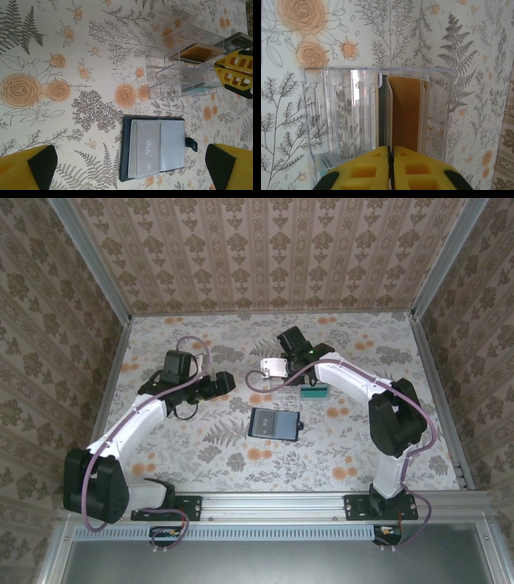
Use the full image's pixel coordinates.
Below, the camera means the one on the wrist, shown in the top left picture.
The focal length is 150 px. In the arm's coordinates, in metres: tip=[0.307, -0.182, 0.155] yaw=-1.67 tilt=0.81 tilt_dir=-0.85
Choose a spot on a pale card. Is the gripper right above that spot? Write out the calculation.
Pale card: at (146, 152)
Where the gripper would land: (70, 130)
Error right in the picture ≈ 0.126 m
Error up in the picture ≈ -0.047 m
Picture right, in the arm's axes = (cos(yaw), sin(yaw)) = (cos(-1.67), sin(-1.67)) = (-0.099, -0.995)
Picture up, in the arm's axes = (-sin(yaw), cos(yaw)) = (0.995, -0.099)
Move = error right × picture right + error up × picture up = 0.126 × (-0.099, -0.995) + (-0.047) × (0.995, -0.099) = (-0.059, -0.121) m
New position = tip + move = (0.307, -0.182) + (-0.059, -0.121) = (0.248, -0.303) m
Length of the move = √((-0.059)² + (-0.121)²) = 0.135 m
Lined up (within 0.02 m)? 0.135 ≥ 0.02, so no
